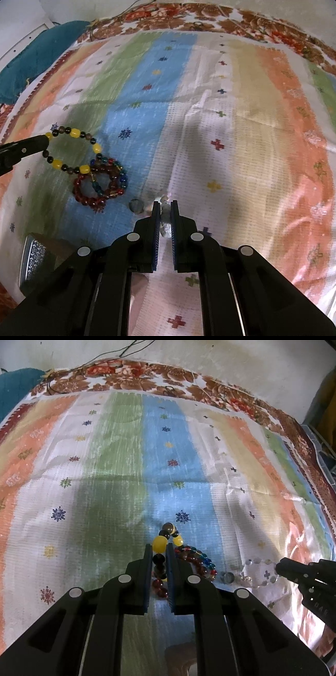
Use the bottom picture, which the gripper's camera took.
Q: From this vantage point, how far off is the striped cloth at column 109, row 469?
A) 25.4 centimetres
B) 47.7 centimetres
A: A)
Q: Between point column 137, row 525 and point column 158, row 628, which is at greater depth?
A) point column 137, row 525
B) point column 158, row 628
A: A)
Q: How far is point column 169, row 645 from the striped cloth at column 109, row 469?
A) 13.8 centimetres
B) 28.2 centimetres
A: B)
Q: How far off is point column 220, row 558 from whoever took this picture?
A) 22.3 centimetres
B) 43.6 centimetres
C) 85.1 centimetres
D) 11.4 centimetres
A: A)
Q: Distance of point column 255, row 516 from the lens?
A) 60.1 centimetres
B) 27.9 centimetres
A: B)
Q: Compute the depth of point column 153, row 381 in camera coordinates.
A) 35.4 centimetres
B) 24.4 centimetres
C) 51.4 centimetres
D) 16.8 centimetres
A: C)
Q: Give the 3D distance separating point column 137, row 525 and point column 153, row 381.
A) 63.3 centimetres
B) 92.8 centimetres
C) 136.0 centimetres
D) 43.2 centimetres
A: A)
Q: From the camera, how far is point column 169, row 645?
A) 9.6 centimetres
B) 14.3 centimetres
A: B)
